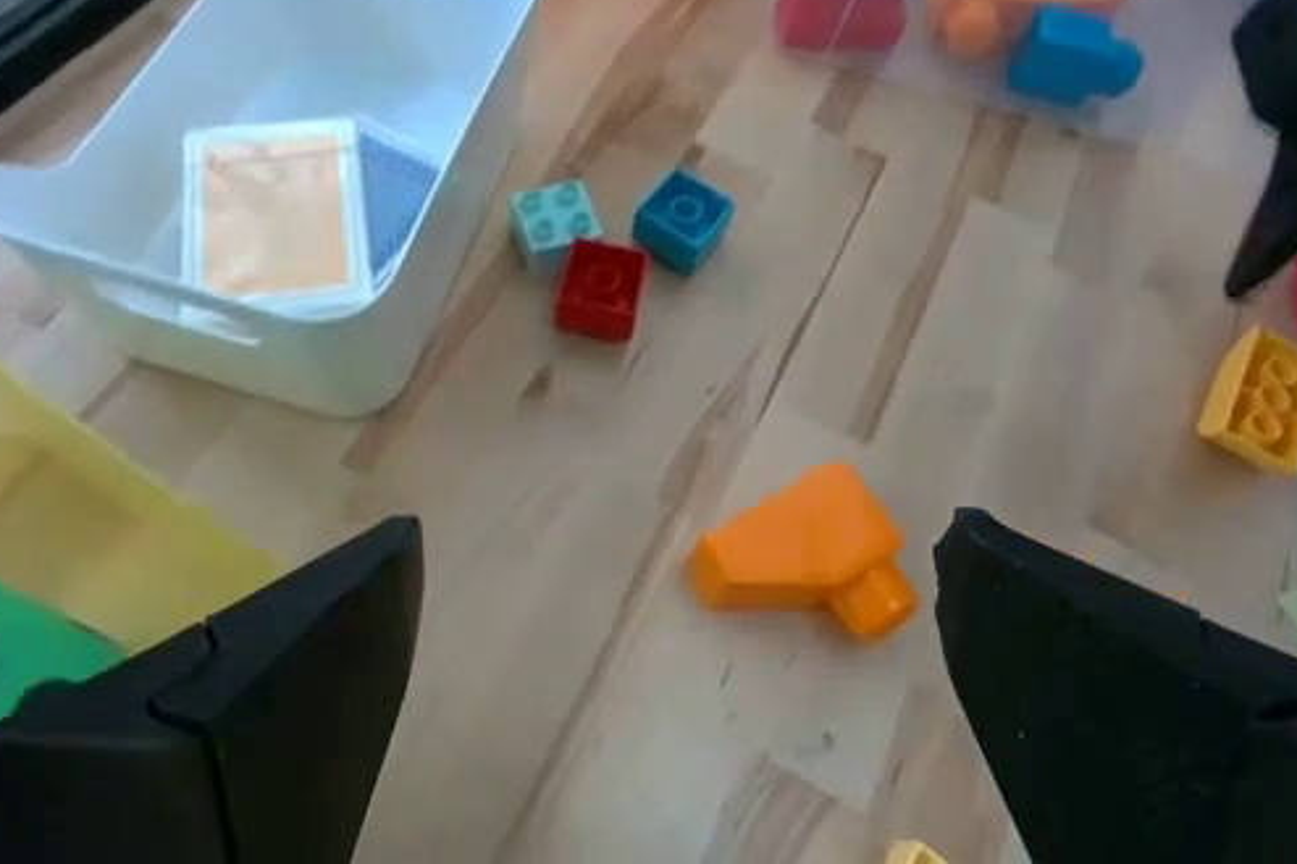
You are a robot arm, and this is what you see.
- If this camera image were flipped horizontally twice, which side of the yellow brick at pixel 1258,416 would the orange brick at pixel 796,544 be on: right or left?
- left
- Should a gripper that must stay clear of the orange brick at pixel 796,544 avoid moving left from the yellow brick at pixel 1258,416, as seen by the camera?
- yes
